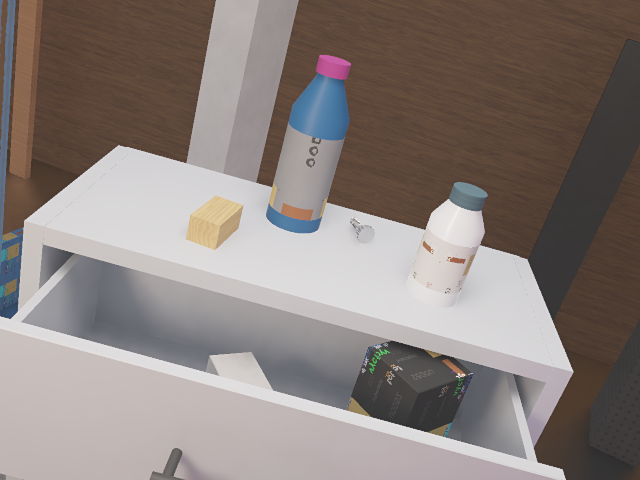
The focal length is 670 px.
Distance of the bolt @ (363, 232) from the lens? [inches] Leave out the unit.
26.4

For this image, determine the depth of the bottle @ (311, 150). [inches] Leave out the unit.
24.5

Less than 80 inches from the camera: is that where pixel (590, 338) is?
no

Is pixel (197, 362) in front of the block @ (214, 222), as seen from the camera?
no

